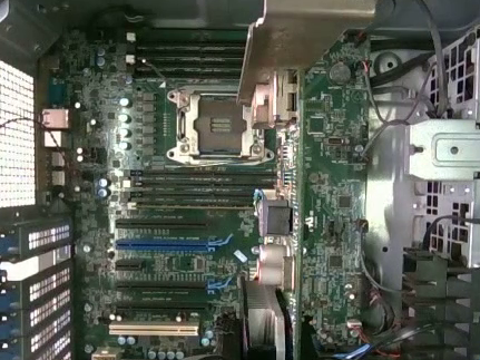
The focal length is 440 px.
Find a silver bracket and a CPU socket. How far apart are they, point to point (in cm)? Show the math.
Silver bracket: at (454, 149), depth ≈ 34.8 cm
CPU socket: at (214, 133), depth ≈ 42.1 cm
Gap across the image ≈ 19.8 cm
Depth gap = 42.1 − 34.8 = 7.3 cm
Straight-line distance = √(gap across the image² + depth gap²) = √(19.8² + 7.3²) = 21.1 cm
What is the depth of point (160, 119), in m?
0.422
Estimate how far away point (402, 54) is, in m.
0.439
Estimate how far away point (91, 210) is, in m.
0.427
